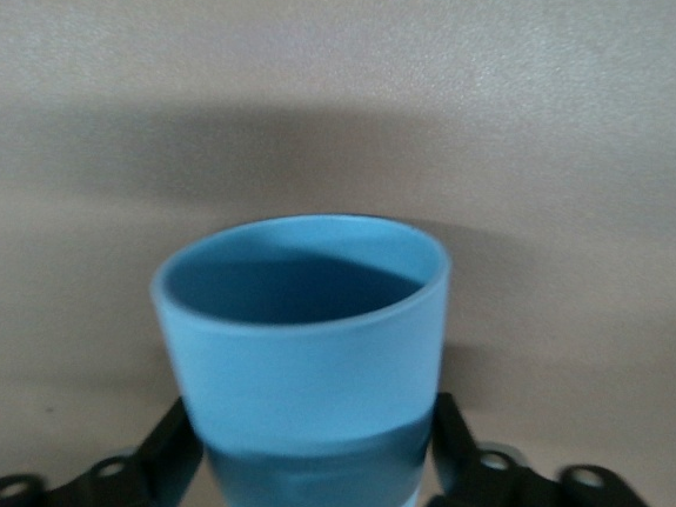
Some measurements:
Query: Is the surface at (45, 133) nearer than 9 cm to the camera or not? Yes or no?
Result: no
Query: Tell me the distance between the camera and the surface at (35, 80). I need it in centimeters. No need to be exact.
Result: approximately 15 cm
Query: Please report the distance between the lens and the cup located at (308, 353). I need it in centimeters. No need to be exact.
Result: approximately 10 cm
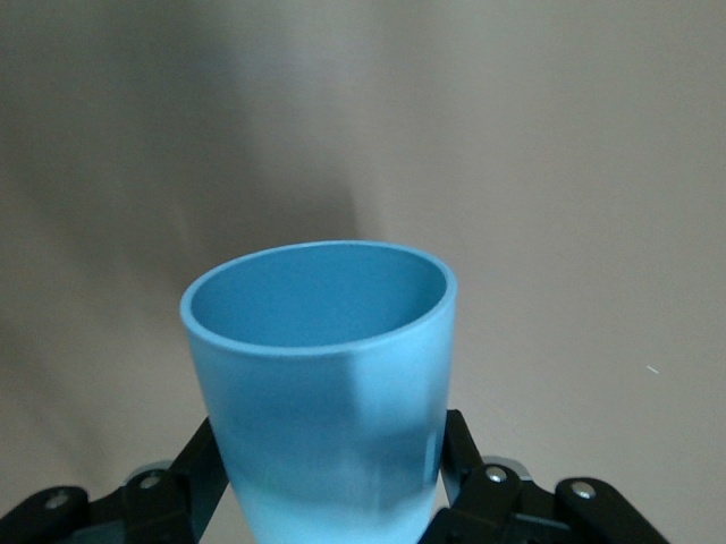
Query: Is the surface at (531, 458) nearer than 30 cm to the camera or not? Yes or no?
Result: yes
Query: Tell me the distance between the camera and the surface at (507, 436). I need it in centimeters. No need to be exact.
Result: approximately 23 cm
Query: Please report the distance between the lens and the cup located at (323, 385). I need it in centimeters. No need to be exact.
Result: approximately 11 cm
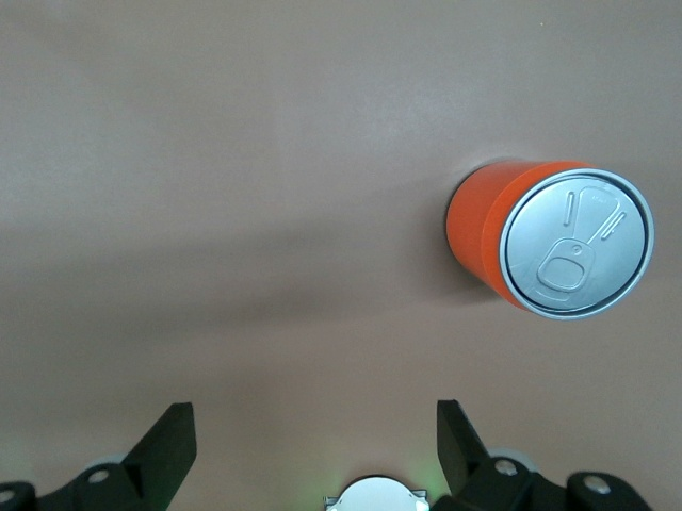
Query: Is the can located at (544, 240) nearer than 75 cm to the camera or not? Yes or no?
Result: yes
Query: Tell me the distance between the camera and the surface at (440, 93). I need it in centimeters. No need to be exact.
Result: approximately 59 cm
Query: Please report the distance between the lens and the surface at (297, 193). I need it in centimeters. No need to be exact.
Result: approximately 62 cm
